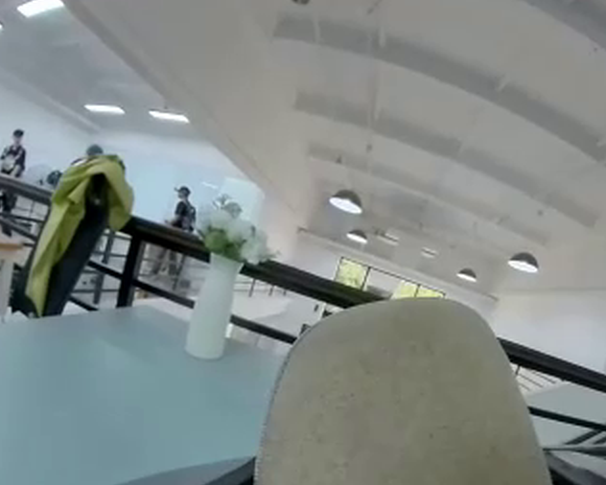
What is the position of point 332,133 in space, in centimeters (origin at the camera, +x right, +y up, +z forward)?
(45.3, 194.2, 524.9)

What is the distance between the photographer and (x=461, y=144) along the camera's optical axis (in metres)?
4.01

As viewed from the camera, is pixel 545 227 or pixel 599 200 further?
pixel 545 227

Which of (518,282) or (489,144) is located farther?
(518,282)

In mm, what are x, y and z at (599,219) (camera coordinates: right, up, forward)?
(4825, 735, 3313)

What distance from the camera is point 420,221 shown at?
6.58 m

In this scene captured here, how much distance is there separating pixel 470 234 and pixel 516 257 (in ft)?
7.43

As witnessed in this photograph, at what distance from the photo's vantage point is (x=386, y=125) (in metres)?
4.55

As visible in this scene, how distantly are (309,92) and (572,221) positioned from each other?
193.02 inches

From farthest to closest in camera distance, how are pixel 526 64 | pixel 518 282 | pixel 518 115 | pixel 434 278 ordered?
pixel 434 278 → pixel 518 282 → pixel 518 115 → pixel 526 64

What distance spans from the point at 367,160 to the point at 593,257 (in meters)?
4.58

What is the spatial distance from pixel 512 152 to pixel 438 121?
1.17 metres

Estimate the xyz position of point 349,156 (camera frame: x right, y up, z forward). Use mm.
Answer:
(846, 1691, 5721)

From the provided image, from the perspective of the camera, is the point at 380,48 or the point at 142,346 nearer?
the point at 142,346

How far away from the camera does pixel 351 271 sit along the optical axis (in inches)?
300.69

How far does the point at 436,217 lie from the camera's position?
6.03 meters

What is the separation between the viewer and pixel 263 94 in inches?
166.39

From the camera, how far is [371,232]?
719.7 cm

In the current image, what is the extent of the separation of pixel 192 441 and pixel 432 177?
215.19 inches

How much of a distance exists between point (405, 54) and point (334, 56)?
95.5 centimetres

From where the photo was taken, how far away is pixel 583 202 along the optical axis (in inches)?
128.50

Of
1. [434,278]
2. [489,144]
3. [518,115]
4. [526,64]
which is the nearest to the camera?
[526,64]

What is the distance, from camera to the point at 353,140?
5.18 m
